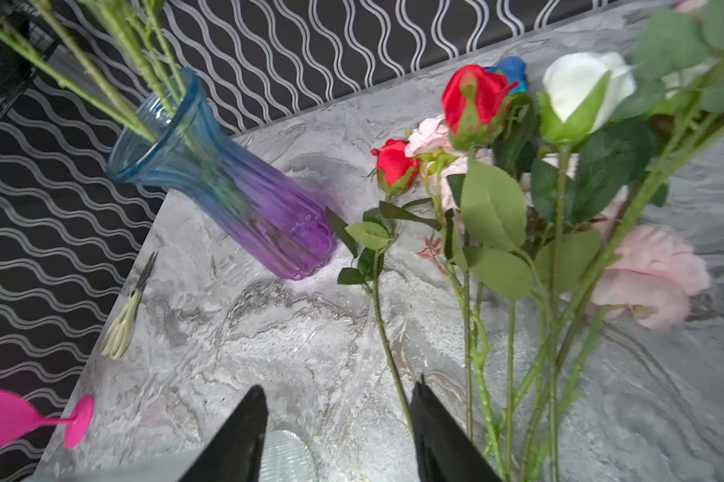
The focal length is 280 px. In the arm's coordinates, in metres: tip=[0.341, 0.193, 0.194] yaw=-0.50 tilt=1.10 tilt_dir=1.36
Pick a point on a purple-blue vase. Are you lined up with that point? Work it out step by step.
Purple-blue vase: pixel (262, 208)
Where the gripper would land, going straight down: (444, 414)
Offset right in the picture ~ -0.116 m
Offset up in the picture ~ 0.164 m
Picture right, in the arm's axes = (cos(yaw), sin(yaw)) = (cos(-0.50), sin(-0.50)) = (0.878, -0.479)
Picture up, in the arm's axes = (-sin(yaw), cos(yaw)) = (0.479, 0.878)
Move = offset right * picture right + offset up * picture up = -0.116 * (0.878, -0.479) + 0.164 * (0.479, 0.878) = (-0.023, 0.200) m
Target = tip + move = (0.341, 0.193) + (-0.023, 0.200) = (0.318, 0.393) m
Length of the move = sqrt((-0.023)**2 + 0.200**2) = 0.201 m
Lined up (within 0.02 m)? 0.201 >= 0.02, so no
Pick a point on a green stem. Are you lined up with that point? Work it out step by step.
Green stem: pixel (375, 282)
Where the gripper would land, going straight down: (444, 414)
Offset right in the picture ~ -0.047 m
Offset up in the picture ~ 0.118 m
Picture right, in the arm's axes = (cos(yaw), sin(yaw)) = (cos(-0.50), sin(-0.50)) = (0.878, -0.479)
Picture up, in the arm's axes = (-sin(yaw), cos(yaw)) = (0.479, 0.878)
Move = offset right * picture right + offset up * picture up = -0.047 * (0.878, -0.479) + 0.118 * (0.479, 0.878) = (0.015, 0.126) m
Target = tip + move = (0.341, 0.193) + (0.015, 0.126) = (0.356, 0.319) m
Length of the move = sqrt(0.015**2 + 0.126**2) = 0.127 m
Lined up (within 0.02 m)? 0.127 >= 0.02, so no
